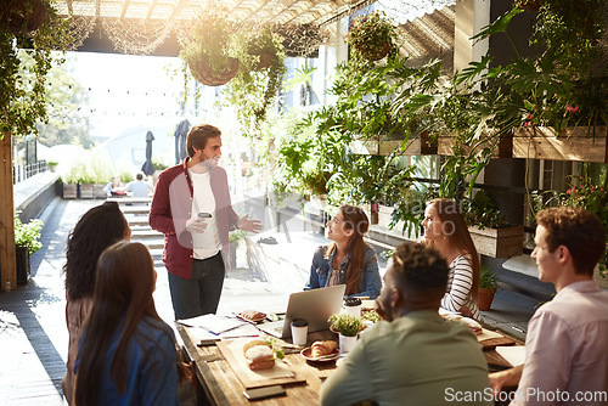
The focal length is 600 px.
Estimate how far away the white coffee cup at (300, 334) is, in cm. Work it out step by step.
Opposite edges: (299, 318), (299, 346)
Real span ≈ 12.3 cm
Span in the image = 346 - 318 = 28 px
Depth = focal length × real span / span in the image = 600 × 12.3 / 28 = 263.6 cm
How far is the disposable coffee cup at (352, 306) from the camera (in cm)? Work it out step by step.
Opposite edges: (352, 297), (352, 316)
Real span ≈ 9.4 cm
Span in the image = 316 - 297 = 19 px
Depth = focal length × real span / span in the image = 600 × 9.4 / 19 = 296.8 cm
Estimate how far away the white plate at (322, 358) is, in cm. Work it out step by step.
Opposite edges: (300, 353), (339, 356)
Real span ≈ 16.4 cm
Span in the image = √((339 - 300)² + (356 - 353)²) = 39 px
Depth = focal length × real span / span in the image = 600 × 16.4 / 39 = 252.3 cm
